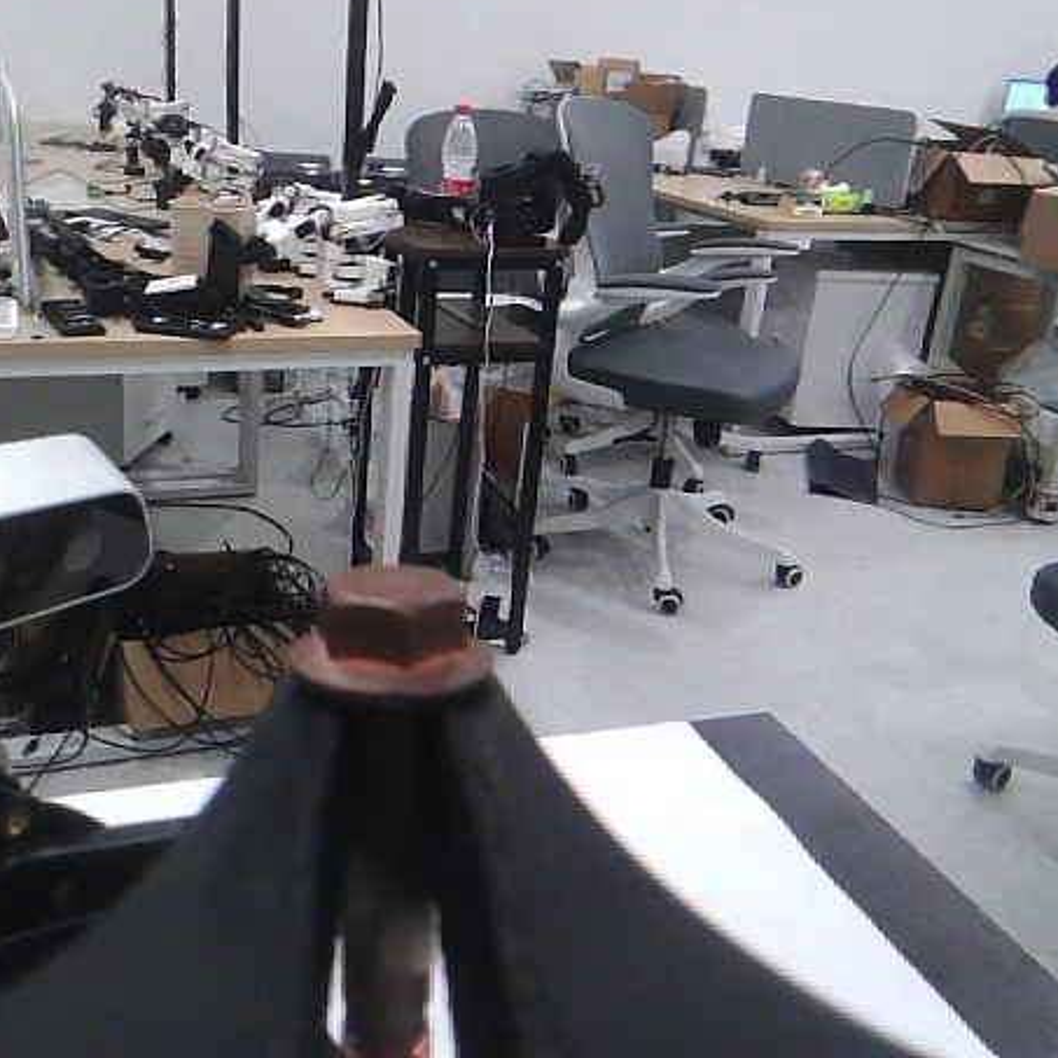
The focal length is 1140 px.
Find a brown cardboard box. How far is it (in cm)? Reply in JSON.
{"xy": [223, 683], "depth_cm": 189.5}
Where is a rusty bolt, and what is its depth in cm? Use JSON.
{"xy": [393, 636], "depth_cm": 10.2}
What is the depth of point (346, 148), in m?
2.021
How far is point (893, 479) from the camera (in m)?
3.281
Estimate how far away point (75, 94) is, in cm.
387.8
